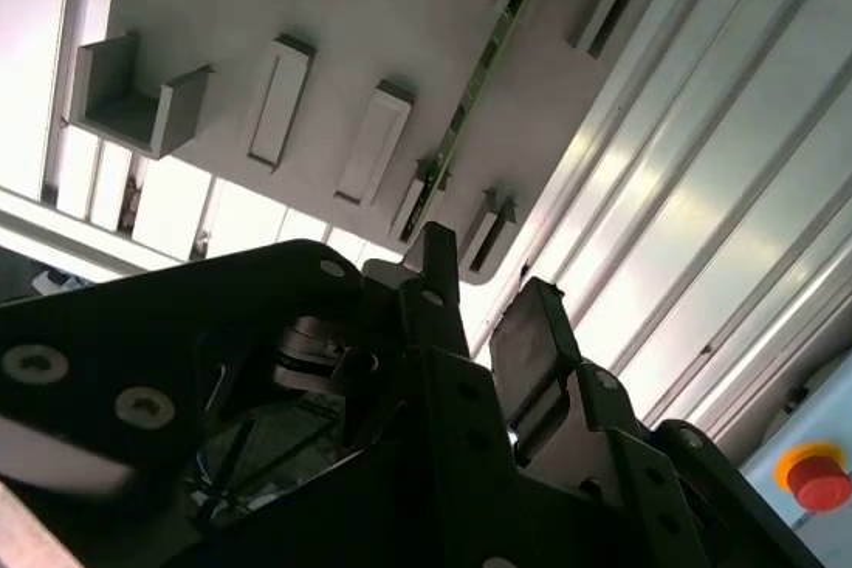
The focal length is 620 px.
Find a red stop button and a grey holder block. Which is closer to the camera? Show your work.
Red stop button: pixel (821, 486), depth ≈ 31.3 cm
Grey holder block: pixel (112, 110), depth ≈ 26.2 cm
Comparison: 26.2 < 31.3
Closer to the camera: grey holder block
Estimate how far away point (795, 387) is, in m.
0.34
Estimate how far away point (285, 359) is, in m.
0.10
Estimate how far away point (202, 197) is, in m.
0.31
